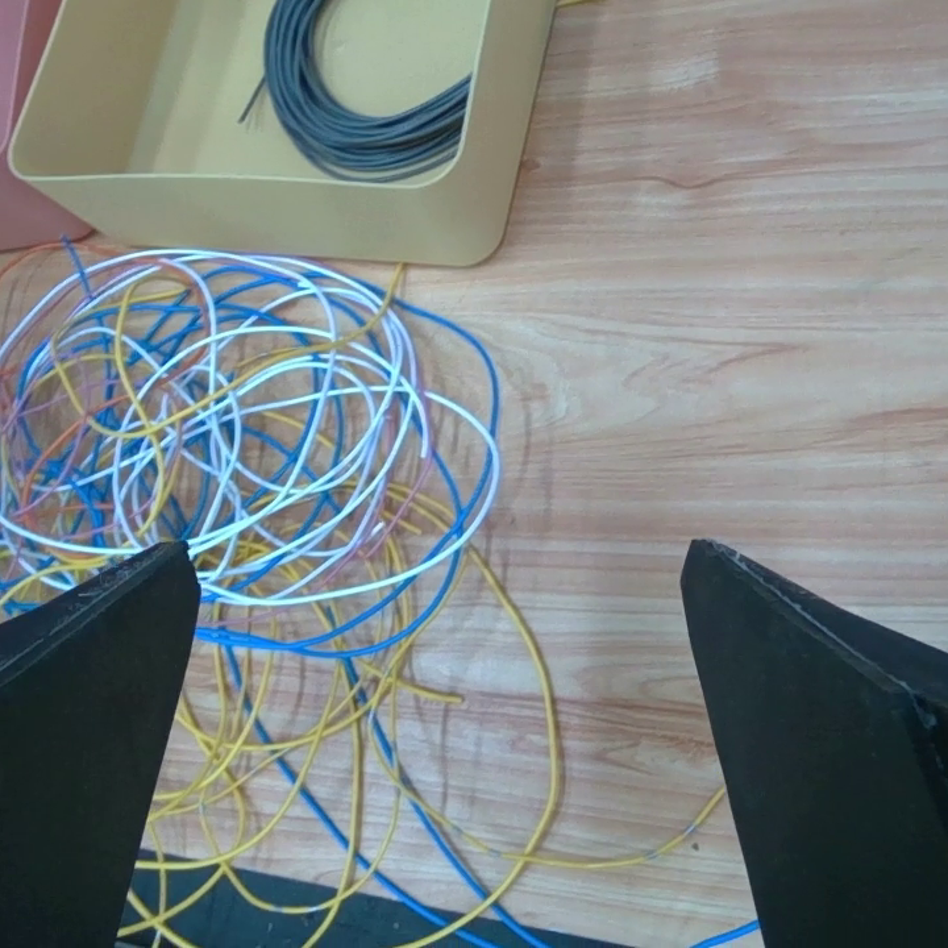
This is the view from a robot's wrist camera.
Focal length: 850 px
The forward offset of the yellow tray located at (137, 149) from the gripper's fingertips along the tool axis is 10.4in.
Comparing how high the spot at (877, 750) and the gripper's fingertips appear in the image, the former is lower.
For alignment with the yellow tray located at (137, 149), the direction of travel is left.
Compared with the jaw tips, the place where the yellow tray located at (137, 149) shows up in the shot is higher.
